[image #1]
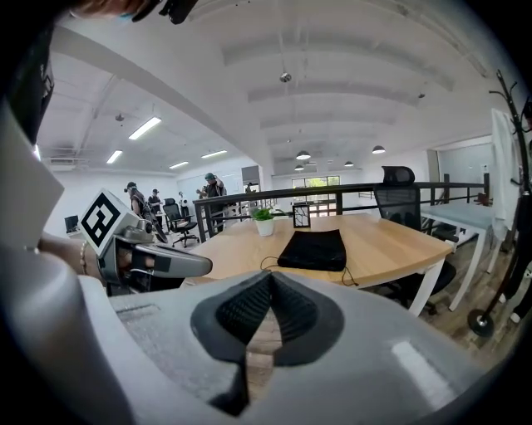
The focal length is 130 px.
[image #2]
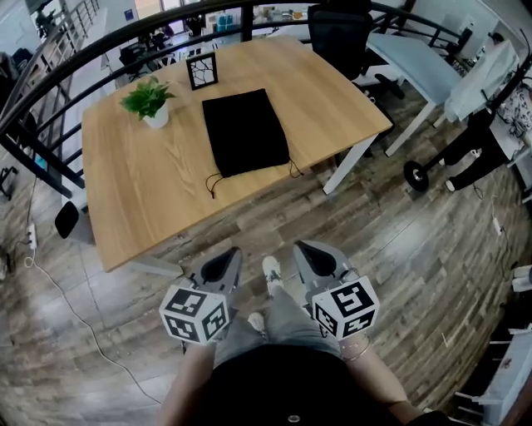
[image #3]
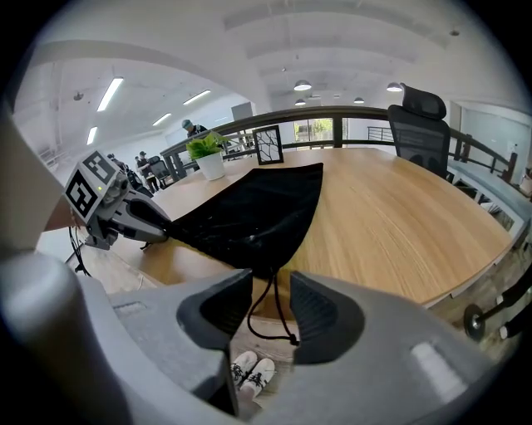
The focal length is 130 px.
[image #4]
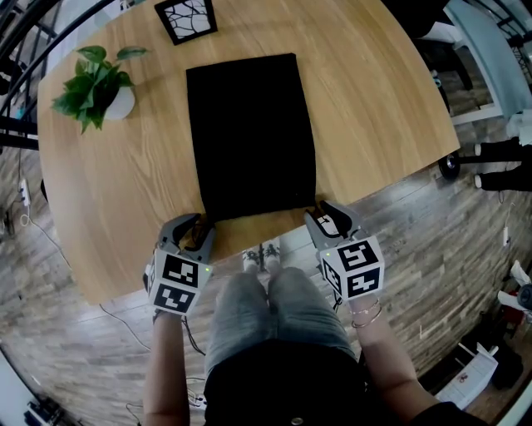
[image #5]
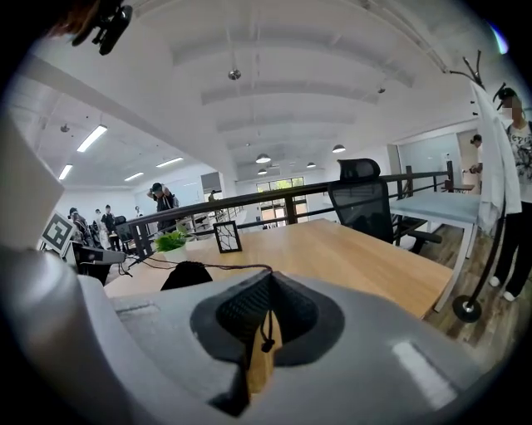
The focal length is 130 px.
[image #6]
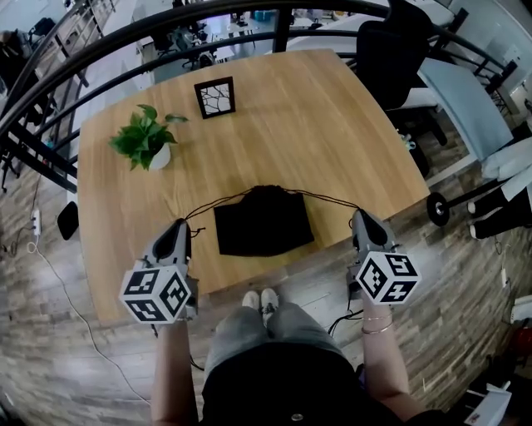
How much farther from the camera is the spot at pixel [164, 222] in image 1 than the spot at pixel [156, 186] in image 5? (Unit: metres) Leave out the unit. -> 1.89
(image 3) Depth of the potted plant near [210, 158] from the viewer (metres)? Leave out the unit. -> 0.42
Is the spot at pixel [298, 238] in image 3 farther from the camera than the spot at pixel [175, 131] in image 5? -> no
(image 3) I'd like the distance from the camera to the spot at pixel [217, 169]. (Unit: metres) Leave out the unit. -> 0.45
